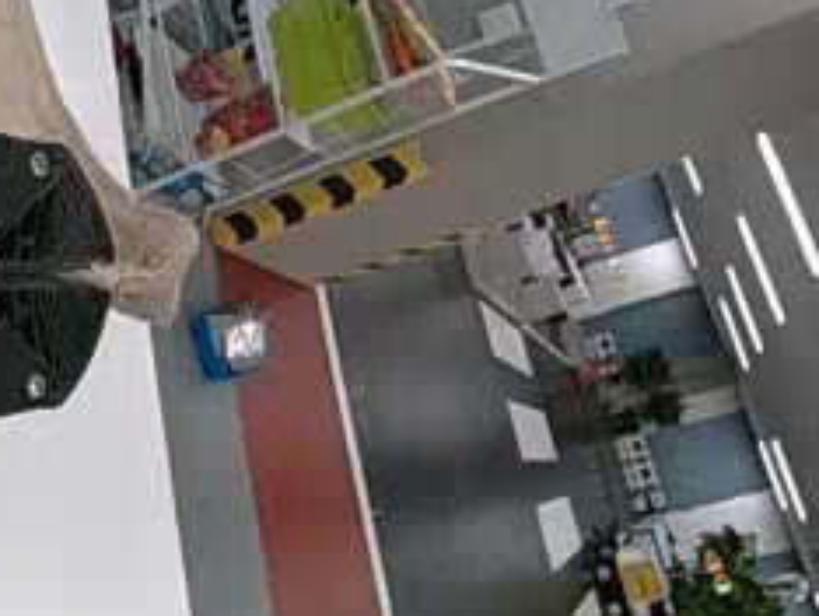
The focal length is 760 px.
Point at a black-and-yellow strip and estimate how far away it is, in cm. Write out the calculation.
Location: (376, 176)
Endpoints: (211, 236), (418, 159)
Apparent size = √((418 - 211)² + (236 - 159)²) = 221 px
True size ≈ 80.0 cm
Depth = focal length × true size / apparent size = 760 × 80.0 / 221 = 275.1 cm
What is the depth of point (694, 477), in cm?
1245.6
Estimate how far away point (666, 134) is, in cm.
263.2
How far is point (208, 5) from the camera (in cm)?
273.6
